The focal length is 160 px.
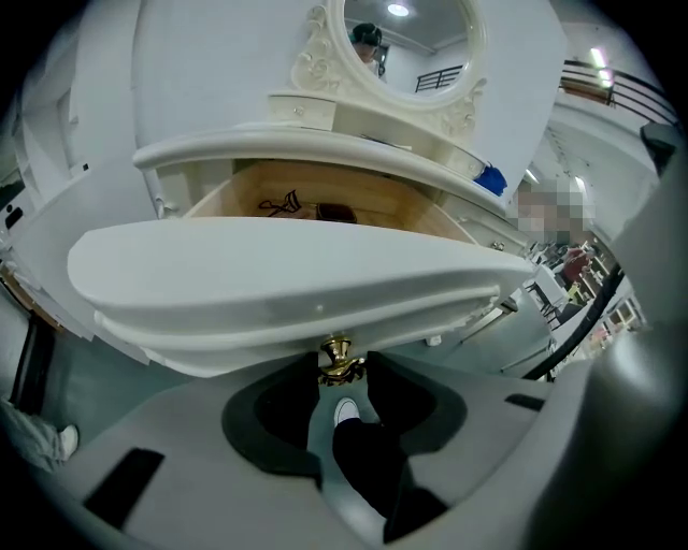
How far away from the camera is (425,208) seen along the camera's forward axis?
242 millimetres

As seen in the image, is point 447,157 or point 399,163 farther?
point 447,157

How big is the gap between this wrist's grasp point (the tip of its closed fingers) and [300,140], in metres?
0.200

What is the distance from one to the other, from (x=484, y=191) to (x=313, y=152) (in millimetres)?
282

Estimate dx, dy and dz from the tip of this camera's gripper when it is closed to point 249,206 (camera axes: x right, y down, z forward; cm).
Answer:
(-15.0, -15.8, 10.9)

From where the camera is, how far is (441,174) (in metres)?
0.188

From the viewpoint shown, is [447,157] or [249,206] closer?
[249,206]

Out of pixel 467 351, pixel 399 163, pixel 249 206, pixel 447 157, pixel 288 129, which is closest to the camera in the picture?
pixel 288 129

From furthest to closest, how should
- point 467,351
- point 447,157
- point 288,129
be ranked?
1. point 467,351
2. point 447,157
3. point 288,129

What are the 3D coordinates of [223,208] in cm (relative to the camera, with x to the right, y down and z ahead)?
(-13.4, -7.4, 15.1)

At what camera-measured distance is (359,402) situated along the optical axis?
572 millimetres

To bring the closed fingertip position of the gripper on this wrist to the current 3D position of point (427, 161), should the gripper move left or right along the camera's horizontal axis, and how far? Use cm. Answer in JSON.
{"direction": "right", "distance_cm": 10.7}

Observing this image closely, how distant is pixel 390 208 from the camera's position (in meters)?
0.283

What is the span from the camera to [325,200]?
256 millimetres

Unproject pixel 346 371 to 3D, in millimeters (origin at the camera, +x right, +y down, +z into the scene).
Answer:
(3, 60, 92)

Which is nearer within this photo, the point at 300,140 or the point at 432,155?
the point at 300,140

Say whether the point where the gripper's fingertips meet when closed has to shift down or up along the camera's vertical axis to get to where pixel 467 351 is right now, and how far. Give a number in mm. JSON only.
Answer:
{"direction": "down", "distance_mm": 426}

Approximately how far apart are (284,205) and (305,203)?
3.6 centimetres

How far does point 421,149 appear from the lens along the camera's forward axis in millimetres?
446

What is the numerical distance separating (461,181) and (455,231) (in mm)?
107

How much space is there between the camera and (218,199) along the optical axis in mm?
139

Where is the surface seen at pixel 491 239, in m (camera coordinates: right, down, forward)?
(0.344, -0.083, 0.292)

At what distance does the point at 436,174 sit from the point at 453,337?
103.0 cm

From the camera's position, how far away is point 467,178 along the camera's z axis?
201 millimetres

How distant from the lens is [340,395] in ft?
1.910

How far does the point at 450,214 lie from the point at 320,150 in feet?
0.819

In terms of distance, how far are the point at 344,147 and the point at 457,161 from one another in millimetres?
514
